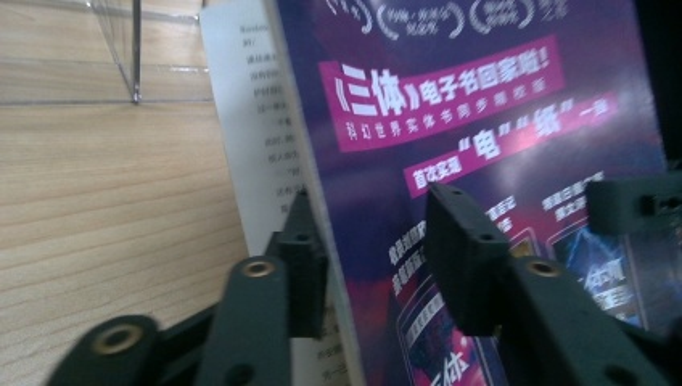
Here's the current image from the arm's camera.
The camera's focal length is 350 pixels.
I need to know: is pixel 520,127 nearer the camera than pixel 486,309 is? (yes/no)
No
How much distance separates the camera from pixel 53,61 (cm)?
About 20.5 centimetres
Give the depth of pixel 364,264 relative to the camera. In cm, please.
About 8.7 centimetres
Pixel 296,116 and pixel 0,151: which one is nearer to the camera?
Pixel 296,116
